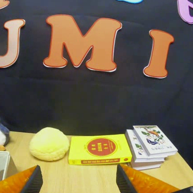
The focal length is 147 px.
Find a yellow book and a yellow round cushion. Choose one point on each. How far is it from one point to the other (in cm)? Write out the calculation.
Yellow book: at (100, 149), depth ≈ 60.7 cm
Yellow round cushion: at (49, 144), depth ≈ 54.9 cm
Offset across the image ≈ 21.2 cm
Depth offset = 60.7 − 54.9 = 5.8 cm
Distance = √(offset across the image² + depth offset²) = √(21.2² + 5.8²) = 22.0 cm
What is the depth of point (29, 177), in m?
0.12
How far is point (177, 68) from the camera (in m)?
0.69
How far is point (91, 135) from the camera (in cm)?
87.5
